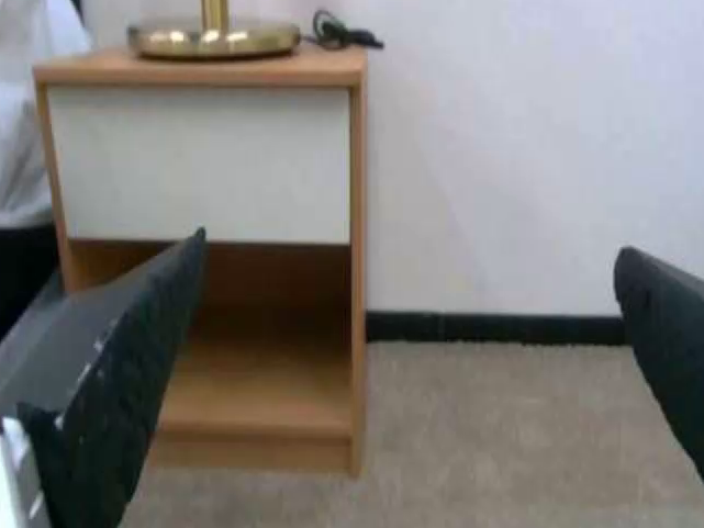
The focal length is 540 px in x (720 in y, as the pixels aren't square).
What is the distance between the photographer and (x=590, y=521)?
71.2 centimetres

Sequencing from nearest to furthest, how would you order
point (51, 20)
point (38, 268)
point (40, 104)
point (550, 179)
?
1. point (40, 104)
2. point (38, 268)
3. point (51, 20)
4. point (550, 179)

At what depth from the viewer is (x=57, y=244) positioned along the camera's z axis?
776 mm

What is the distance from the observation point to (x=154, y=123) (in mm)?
647

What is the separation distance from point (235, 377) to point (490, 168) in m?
0.527

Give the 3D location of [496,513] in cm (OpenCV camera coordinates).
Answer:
(20.0, 25.6, 72.8)

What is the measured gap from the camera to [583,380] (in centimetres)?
96.2

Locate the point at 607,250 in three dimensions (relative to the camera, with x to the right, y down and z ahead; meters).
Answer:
(0.489, -0.019, 1.004)

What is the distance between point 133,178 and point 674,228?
0.932m

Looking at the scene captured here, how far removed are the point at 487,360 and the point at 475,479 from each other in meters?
0.269

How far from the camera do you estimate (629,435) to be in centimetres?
84.5

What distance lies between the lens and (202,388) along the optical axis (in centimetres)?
83.6

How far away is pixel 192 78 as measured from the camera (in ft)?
2.056

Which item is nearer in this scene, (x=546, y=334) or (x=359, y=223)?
(x=359, y=223)

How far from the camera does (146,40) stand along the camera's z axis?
672 mm

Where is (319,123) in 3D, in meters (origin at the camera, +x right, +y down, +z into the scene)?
(-0.038, -0.125, 0.638)

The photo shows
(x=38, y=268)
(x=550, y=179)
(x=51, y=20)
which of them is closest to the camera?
(x=38, y=268)

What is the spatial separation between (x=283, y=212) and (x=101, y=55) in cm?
30.0

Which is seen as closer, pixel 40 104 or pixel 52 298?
pixel 40 104

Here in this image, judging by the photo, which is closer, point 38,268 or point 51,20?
point 38,268

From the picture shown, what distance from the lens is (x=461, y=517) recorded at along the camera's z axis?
28.44 inches

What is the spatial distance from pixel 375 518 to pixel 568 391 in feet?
1.387

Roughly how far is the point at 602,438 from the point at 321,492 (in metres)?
0.452
